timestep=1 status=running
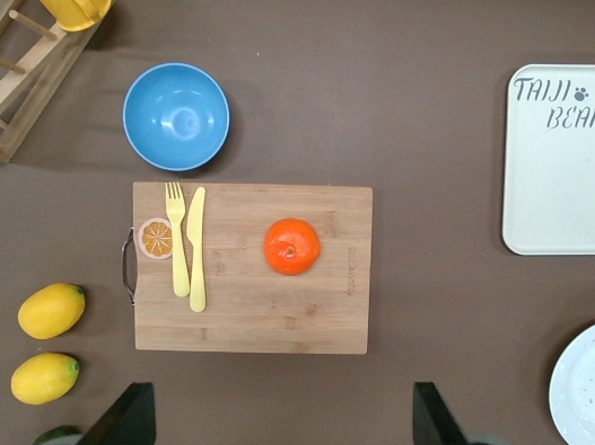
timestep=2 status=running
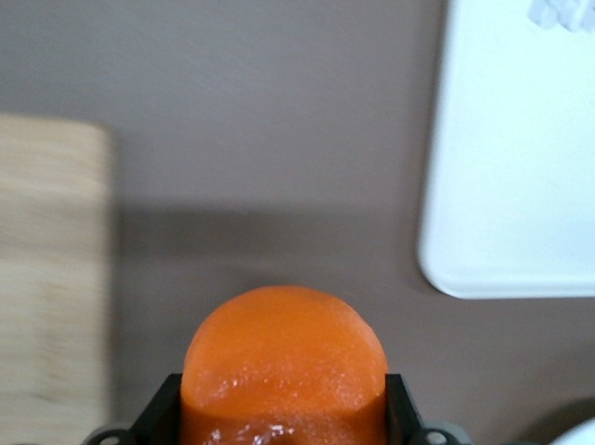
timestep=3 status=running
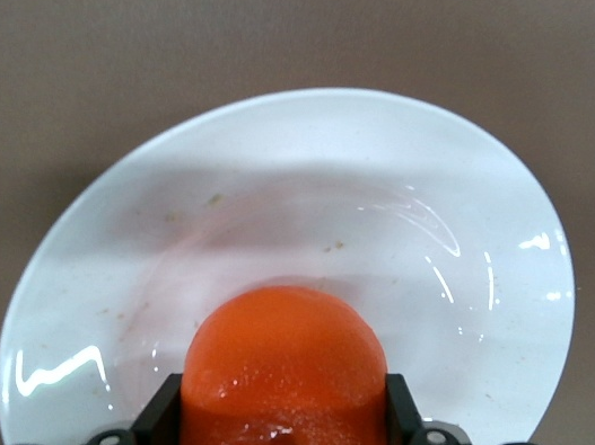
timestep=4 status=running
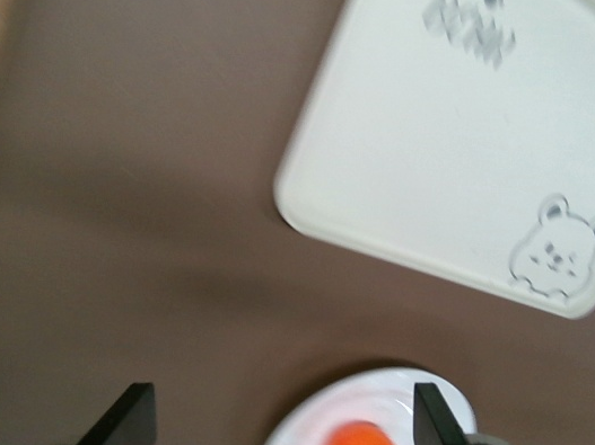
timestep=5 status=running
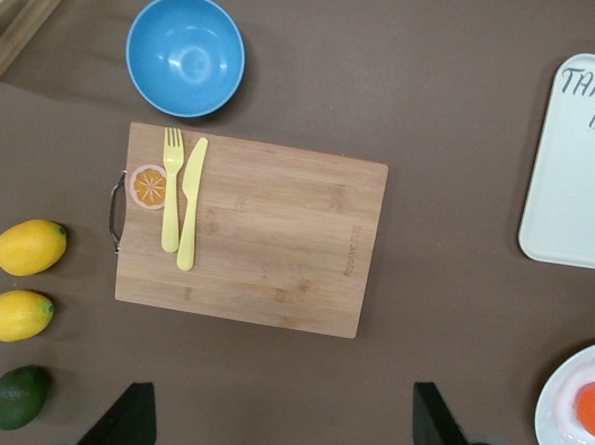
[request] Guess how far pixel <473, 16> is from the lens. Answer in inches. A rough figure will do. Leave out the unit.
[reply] 21
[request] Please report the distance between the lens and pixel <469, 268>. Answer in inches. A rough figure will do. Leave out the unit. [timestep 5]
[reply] 23
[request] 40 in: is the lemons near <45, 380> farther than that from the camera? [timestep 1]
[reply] no
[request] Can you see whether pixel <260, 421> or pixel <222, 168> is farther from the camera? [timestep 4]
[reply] pixel <260, 421>
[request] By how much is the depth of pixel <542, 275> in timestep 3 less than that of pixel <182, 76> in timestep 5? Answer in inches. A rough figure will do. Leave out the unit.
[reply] 14
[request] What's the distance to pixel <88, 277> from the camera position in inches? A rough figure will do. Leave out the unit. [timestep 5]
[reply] 24
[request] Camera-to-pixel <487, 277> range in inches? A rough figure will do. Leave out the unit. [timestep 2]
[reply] 12
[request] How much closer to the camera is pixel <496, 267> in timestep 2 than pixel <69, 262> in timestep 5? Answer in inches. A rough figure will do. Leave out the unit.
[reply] 12
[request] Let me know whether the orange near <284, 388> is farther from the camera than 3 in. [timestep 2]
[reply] yes
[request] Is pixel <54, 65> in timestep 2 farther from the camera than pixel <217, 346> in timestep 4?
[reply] no
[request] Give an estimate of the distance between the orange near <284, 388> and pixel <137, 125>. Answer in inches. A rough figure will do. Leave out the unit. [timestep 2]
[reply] 7
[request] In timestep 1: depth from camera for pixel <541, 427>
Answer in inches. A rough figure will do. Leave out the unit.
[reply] 25
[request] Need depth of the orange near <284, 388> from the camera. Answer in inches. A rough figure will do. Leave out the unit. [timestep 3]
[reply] 5
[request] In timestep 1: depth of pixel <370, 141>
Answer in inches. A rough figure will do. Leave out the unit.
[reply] 24
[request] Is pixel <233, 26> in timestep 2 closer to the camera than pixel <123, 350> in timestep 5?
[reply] yes
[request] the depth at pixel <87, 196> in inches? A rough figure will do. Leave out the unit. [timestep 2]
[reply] 9
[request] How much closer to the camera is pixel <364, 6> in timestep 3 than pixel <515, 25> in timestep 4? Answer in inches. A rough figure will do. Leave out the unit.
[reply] 7
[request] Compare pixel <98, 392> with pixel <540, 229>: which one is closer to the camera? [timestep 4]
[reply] pixel <98, 392>
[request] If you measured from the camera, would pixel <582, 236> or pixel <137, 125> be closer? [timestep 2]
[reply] pixel <137, 125>
